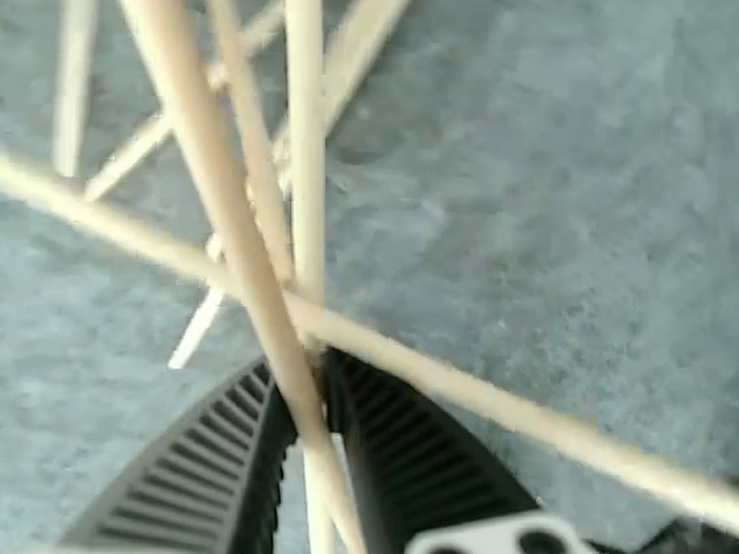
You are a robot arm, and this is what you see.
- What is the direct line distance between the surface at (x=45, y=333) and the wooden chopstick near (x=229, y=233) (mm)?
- 187 mm.
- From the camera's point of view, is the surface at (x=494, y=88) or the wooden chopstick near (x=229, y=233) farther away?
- The surface at (x=494, y=88).
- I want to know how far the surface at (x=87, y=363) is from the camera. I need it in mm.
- 245 mm.
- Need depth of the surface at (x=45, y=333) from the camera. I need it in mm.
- 243 mm.
